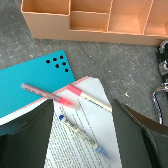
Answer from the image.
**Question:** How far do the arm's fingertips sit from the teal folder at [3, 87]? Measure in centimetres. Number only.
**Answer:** 21.2

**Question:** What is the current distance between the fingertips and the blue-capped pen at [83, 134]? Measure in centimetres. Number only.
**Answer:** 15.9

